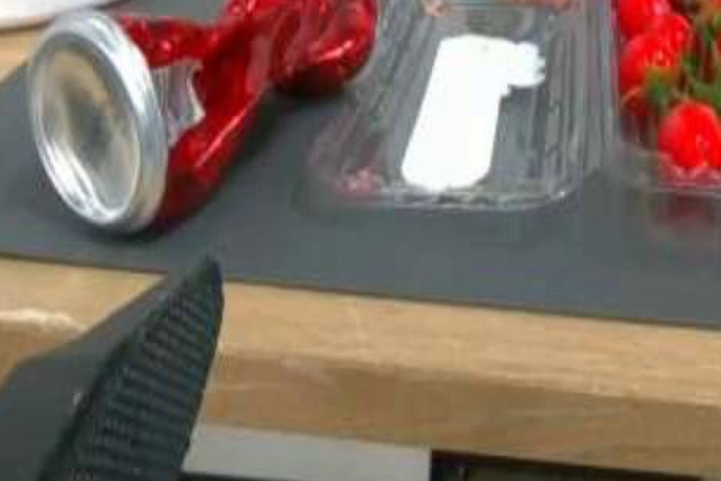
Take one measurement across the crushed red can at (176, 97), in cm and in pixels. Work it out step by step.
Real size: about 13.9 cm
Edge pixels: (37, 147), (375, 27)
Size in pixels = sqrt((375 - 37)^2 + (147 - 27)^2) = 359 px
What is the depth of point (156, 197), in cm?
25.1
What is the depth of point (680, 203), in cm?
26.2
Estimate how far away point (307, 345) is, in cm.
23.6
